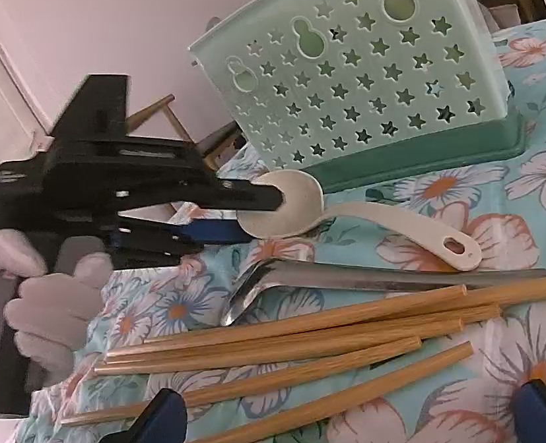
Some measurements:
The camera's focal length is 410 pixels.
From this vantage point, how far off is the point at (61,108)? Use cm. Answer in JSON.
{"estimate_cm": 167.1}

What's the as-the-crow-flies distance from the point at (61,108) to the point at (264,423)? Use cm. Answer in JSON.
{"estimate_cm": 193.5}

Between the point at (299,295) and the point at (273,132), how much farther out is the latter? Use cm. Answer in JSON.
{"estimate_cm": 9.8}

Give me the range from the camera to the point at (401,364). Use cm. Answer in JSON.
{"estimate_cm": 12.5}

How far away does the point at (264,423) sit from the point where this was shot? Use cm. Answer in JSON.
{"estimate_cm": 13.3}

